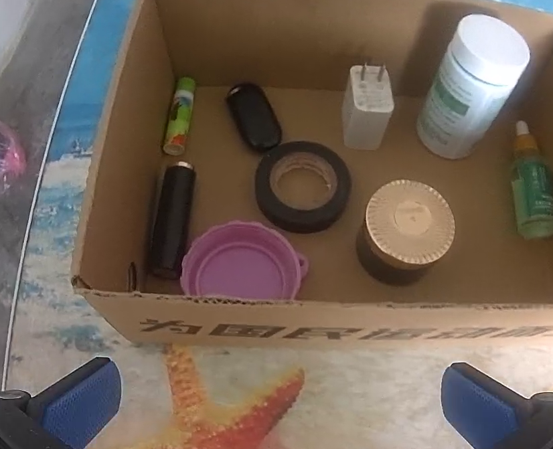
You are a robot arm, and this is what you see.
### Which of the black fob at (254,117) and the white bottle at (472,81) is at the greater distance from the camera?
black fob

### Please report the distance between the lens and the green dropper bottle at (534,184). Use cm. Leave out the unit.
32.6

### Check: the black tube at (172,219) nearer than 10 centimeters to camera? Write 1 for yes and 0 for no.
0

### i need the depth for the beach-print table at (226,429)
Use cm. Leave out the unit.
27.8

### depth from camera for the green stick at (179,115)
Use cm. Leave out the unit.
35.3

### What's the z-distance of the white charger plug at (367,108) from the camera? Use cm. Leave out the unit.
32.4

